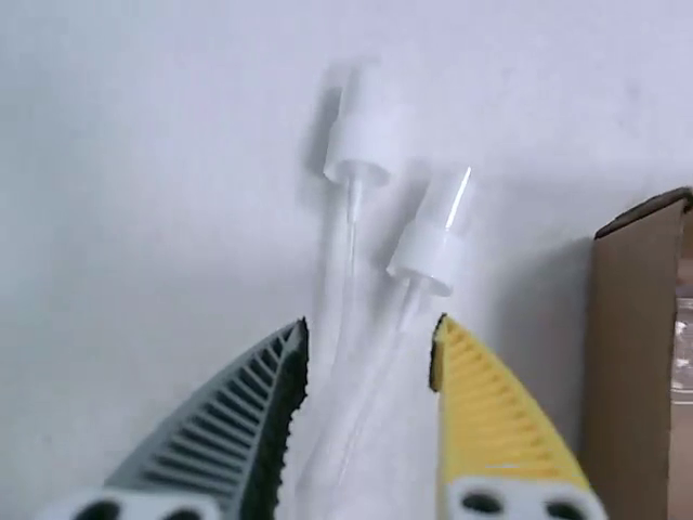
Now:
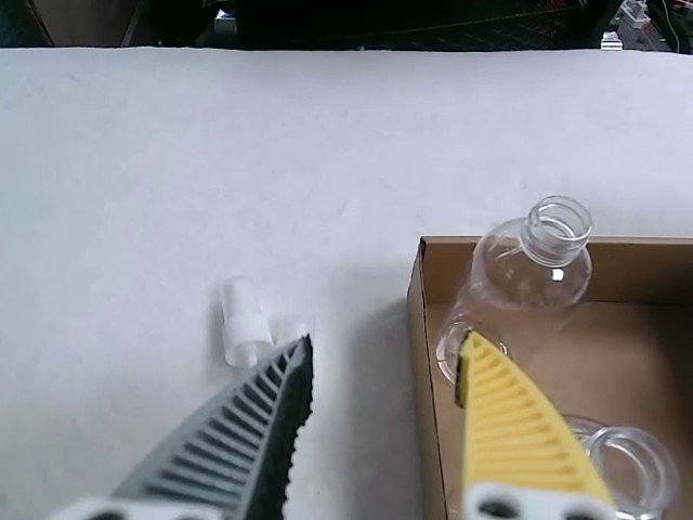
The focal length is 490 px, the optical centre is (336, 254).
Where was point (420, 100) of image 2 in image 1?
out of view
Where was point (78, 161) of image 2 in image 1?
out of view
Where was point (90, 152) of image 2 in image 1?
out of view
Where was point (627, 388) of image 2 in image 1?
out of view
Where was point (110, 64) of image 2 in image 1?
out of view
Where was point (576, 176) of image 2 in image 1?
out of view
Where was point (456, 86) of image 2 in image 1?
out of view
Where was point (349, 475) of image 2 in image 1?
hidden
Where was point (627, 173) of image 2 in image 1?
out of view
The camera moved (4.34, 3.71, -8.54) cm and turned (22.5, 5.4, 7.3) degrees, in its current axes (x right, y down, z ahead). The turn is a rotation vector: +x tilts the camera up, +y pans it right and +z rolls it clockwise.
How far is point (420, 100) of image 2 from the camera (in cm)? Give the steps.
In image 1: out of view, so can't triangulate
Depth by eye ≈ 35.4 cm
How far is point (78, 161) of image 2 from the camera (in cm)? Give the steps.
In image 1: out of view, so can't triangulate
Depth by eye ≈ 31.1 cm
